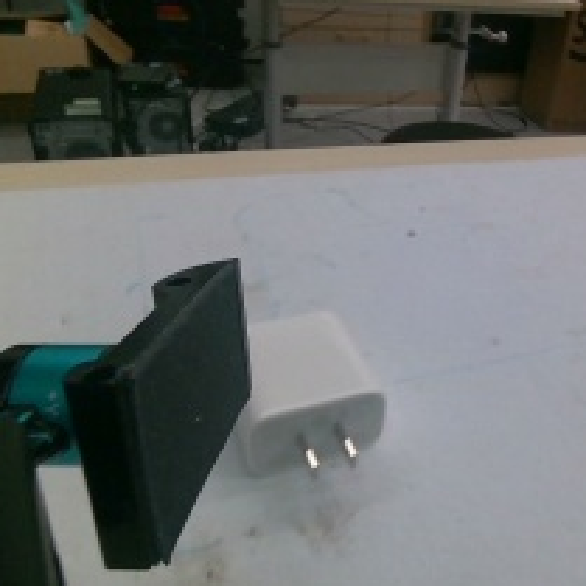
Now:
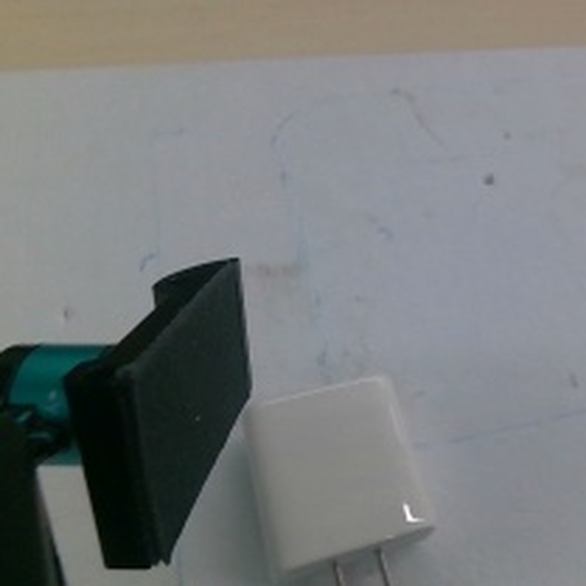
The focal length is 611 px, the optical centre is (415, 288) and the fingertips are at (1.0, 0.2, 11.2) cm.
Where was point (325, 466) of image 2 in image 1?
[288, 362]
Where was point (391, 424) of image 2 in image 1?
[341, 338]
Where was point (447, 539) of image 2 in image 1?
[399, 441]
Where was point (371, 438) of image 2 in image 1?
[326, 345]
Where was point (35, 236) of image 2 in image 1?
[37, 278]
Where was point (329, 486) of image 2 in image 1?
[293, 372]
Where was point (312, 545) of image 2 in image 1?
[281, 405]
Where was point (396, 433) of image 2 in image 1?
[346, 346]
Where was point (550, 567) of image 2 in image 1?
[493, 456]
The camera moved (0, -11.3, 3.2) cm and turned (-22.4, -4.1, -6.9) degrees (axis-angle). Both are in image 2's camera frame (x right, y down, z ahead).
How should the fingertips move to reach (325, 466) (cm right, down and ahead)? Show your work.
Same point in image 1: (288, 362)
Lens distortion: small
With the camera's turn undone = (288, 362) rotated by (22.4, 4.1, 6.9) degrees = (337, 106)
Shift in y = 106 − 466 = -360 px
Pixels from centre = 106 − 288 = -182 px
Depth = (focal length × move down − pixels from centre × move ahead) ÷ shift = (611 × (-11.3) − (-182) × 3.2) ÷ (-360) = (-6904.3 − (-582.4)) ÷ (-360) = -6321.9 ÷ (-360) = 17.6 cm
Right of the camera = (x − centre x) × depth ÷ focal length = (325 − 415) × 17.6 ÷ 611 = -2.6 cm
Down from the camera = (y − centre y) × depth ÷ focal length = (466 − 288) × 17.6 ÷ 611 = 5.1 cm
From the fingertips = (right, down, depth) − fingertips = (-2.6, 5.1, 17.6) − (1.0, 0.2, 11.2) = (-3.6, 4.9, 6.4) cm
Between the fingers? no
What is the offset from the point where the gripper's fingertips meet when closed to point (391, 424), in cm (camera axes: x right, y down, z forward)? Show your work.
Same point in image 1: (341, 338)
Lens distortion: small
With the camera's turn undone = (341, 338) rotated by (22.4, 4.1, 6.9) degrees = (392, 87)
Shift in y = 87 − 424 = -337 px
Pixels from centre = 87 − 288 = -201 px
Depth = (focal length × move down − pixels from centre × move ahead) ÷ shift = (611 × (-11.3) − (-201) × 3.2) ÷ (-337) = (-6904.3 − (-643.2)) ÷ (-337) = -6261.1 ÷ (-337) = 18.6 cm
Right of the camera = (x − centre x) × depth ÷ focal length = (391 − 415) × 18.6 ÷ 611 = -0.7 cm
Down from the camera = (y − centre y) × depth ÷ focal length = (424 − 288) × 18.6 ÷ 611 = 4.1 cm
From the fingertips = (right, down, depth) − fingertips = (-0.7, 4.1, 18.6) − (1.0, 0.2, 11.2) = (-1.7, 3.9, 7.4) cm
Between the fingers? no
